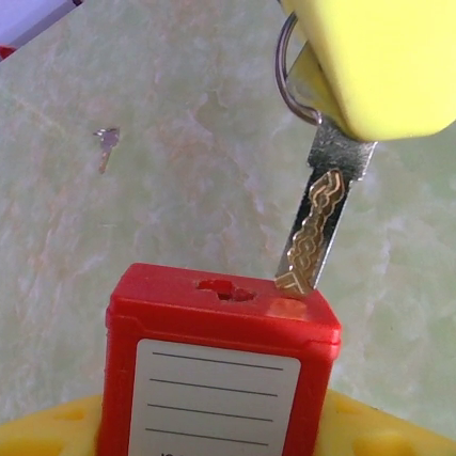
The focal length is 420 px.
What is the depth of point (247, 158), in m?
0.341
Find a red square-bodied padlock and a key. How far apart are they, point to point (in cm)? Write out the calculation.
Red square-bodied padlock: pixel (220, 360), depth ≈ 6.9 cm
Key: pixel (339, 159), depth ≈ 6.9 cm
Difference across the image ≈ 3.8 cm
Depth difference = 6.9 − 6.9 = 0.0 cm
Total distance = √(difference across the image² + depth difference²) = √(3.8² + 0.0²) = 3.8 cm
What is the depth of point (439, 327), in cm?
23.3
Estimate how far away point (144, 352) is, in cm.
6.9
